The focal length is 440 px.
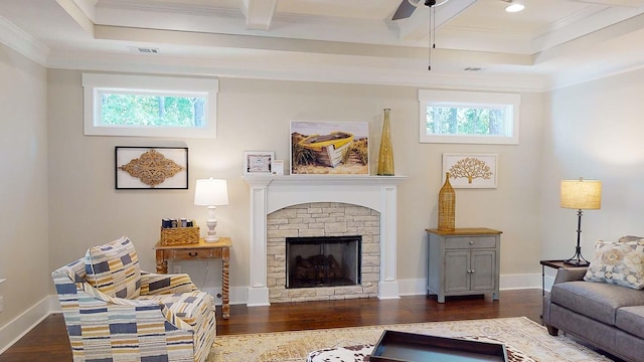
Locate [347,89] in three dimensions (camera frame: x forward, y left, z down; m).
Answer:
(4.98, -0.29, -1.04)

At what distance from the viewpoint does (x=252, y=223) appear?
184 inches

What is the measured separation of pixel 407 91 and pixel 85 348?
4018mm

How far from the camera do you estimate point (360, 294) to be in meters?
4.96

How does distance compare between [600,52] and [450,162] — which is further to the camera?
[450,162]

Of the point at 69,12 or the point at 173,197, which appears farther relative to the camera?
the point at 173,197

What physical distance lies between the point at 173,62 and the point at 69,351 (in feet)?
9.24

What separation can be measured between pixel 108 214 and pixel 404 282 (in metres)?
3.35

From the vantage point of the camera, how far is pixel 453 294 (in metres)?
4.83

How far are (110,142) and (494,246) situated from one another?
14.1ft

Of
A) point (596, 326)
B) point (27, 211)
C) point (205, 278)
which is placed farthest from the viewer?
point (205, 278)

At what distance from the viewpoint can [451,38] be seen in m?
4.38

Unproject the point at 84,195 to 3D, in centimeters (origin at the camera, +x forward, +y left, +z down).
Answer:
(447, 244, 15)

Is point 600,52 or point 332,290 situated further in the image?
point 332,290

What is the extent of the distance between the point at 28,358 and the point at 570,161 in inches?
221

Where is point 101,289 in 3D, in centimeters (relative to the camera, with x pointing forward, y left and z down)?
(294, 149, 73)

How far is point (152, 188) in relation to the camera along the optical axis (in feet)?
15.0

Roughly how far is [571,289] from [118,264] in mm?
3576

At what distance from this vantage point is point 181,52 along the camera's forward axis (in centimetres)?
427

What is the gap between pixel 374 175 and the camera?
4992 millimetres

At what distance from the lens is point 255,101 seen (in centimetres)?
477

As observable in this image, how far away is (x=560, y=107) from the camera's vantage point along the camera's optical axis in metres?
5.20

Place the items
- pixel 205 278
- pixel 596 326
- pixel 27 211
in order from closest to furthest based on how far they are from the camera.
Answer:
pixel 596 326 → pixel 27 211 → pixel 205 278
